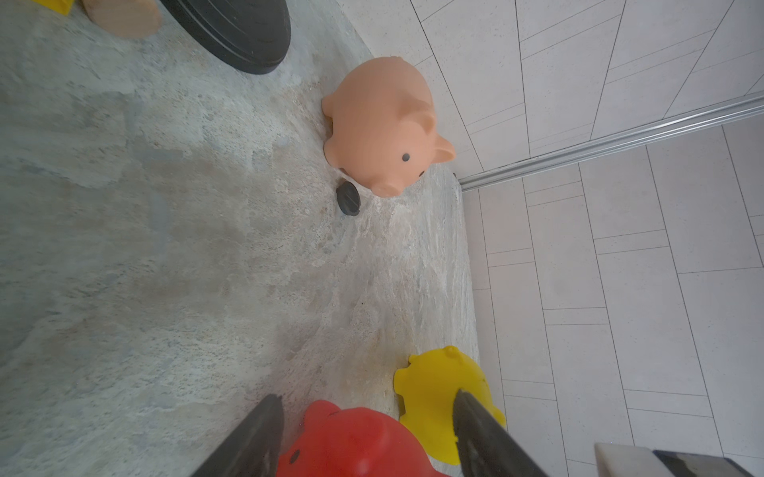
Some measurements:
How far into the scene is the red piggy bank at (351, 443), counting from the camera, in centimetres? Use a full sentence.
The camera is separated from the red piggy bank at (351, 443) by 14.3 cm.
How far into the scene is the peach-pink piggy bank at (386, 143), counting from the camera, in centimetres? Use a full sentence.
The camera is separated from the peach-pink piggy bank at (386, 143) by 22.6 cm.
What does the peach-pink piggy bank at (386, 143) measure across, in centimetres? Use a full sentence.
Side to side, the width of the peach-pink piggy bank at (386, 143) is about 11.0 cm.
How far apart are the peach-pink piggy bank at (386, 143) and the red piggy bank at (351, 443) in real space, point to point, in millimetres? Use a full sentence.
Measured point to point, the peach-pink piggy bank at (386, 143) and the red piggy bank at (351, 443) are 201 mm apart.
